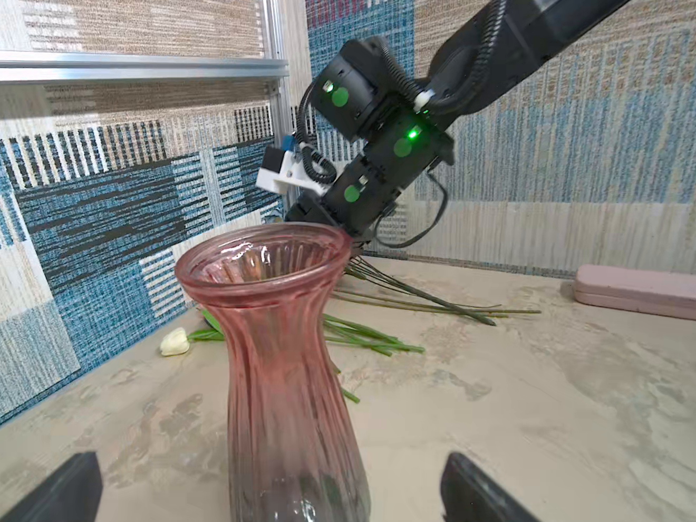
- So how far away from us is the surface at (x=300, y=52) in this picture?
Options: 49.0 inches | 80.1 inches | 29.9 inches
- 29.9 inches
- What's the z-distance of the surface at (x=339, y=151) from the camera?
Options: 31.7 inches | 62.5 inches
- 31.7 inches
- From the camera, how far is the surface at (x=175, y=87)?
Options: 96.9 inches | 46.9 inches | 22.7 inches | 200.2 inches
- 22.7 inches
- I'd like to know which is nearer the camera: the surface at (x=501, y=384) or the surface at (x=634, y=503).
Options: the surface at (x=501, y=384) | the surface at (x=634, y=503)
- the surface at (x=634, y=503)
